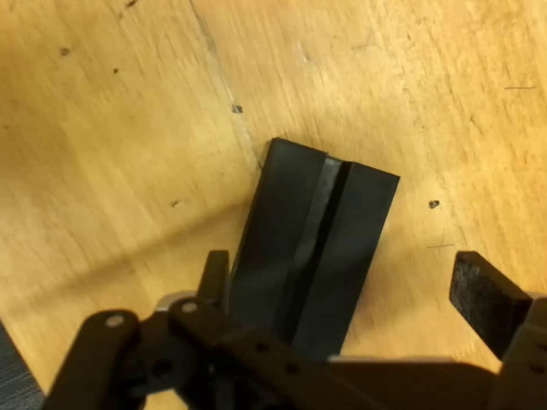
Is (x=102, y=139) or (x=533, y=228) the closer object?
(x=102, y=139)

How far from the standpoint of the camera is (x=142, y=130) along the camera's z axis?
195 millimetres

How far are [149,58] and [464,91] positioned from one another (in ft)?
0.51

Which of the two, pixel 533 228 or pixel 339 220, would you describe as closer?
pixel 339 220

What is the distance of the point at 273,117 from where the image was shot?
203 mm

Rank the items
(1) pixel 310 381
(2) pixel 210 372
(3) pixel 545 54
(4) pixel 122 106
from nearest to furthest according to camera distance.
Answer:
(1) pixel 310 381 → (2) pixel 210 372 → (4) pixel 122 106 → (3) pixel 545 54

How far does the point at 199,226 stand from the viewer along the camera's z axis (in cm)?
20.5

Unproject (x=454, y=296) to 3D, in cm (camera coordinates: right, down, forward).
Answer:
(6.9, 3.5, 16.1)

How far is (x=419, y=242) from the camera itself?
223 mm

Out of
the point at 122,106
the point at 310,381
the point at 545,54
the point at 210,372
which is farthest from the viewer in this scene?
the point at 545,54

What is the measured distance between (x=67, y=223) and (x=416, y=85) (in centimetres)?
18.4

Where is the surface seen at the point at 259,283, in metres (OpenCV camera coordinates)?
(-0.007, 0.037, 0.199)

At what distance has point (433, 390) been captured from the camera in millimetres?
86

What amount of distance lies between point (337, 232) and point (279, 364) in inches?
4.80

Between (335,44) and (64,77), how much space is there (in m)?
0.13

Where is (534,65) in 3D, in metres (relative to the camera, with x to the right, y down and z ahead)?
(0.134, -0.072, 0.219)

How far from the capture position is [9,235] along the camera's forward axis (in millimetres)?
194

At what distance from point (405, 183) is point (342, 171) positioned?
0.129 feet

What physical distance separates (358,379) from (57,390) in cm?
5.8

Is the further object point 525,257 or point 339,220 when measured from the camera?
point 525,257

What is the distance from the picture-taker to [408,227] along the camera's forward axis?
22.1cm

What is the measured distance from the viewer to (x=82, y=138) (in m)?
0.19

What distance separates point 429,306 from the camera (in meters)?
0.23
